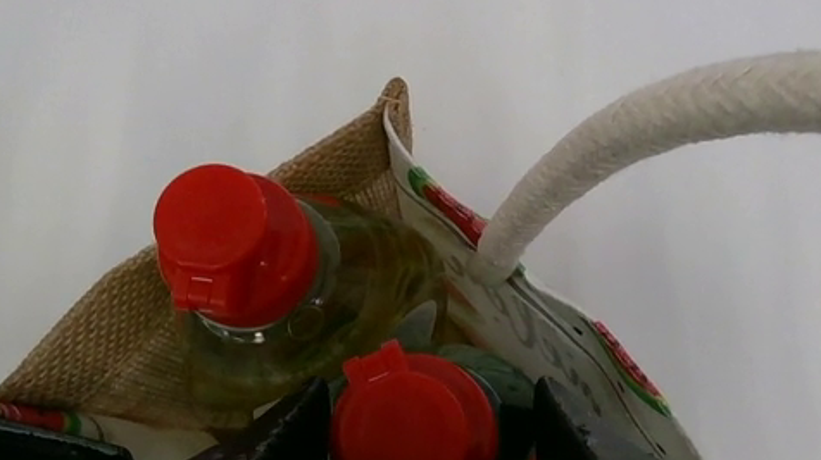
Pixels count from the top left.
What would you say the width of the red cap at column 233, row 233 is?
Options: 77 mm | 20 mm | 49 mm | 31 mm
31 mm
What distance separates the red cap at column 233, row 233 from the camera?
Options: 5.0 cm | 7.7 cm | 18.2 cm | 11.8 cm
11.8 cm
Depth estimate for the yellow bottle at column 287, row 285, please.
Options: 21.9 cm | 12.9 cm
12.9 cm
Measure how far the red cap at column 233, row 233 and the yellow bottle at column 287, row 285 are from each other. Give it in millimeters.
16 mm
